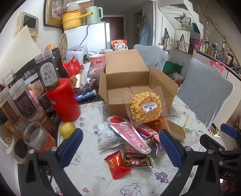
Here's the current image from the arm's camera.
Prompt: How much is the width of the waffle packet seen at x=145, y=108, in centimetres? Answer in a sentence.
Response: To grasp the waffle packet seen at x=145, y=108, the gripper must open about 8.2 centimetres.

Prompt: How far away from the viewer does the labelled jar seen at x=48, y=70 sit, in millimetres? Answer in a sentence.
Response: The labelled jar seen at x=48, y=70 sits 186 millimetres from the camera.

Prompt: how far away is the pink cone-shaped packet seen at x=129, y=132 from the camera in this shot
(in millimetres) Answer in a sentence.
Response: Relative to the camera, the pink cone-shaped packet seen at x=129, y=132 sits at a depth of 215 millimetres.

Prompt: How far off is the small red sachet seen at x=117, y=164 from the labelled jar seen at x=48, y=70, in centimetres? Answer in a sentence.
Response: The vector from the labelled jar seen at x=48, y=70 to the small red sachet seen at x=117, y=164 has a length of 30.0 centimetres.

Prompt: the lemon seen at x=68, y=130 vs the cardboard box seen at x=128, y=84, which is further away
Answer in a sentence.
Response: Of the pair the lemon seen at x=68, y=130 and the cardboard box seen at x=128, y=84, the one farther out is the cardboard box.

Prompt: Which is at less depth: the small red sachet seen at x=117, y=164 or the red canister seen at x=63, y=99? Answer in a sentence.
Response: For the small red sachet seen at x=117, y=164 versus the red canister seen at x=63, y=99, closer to the camera is the small red sachet.

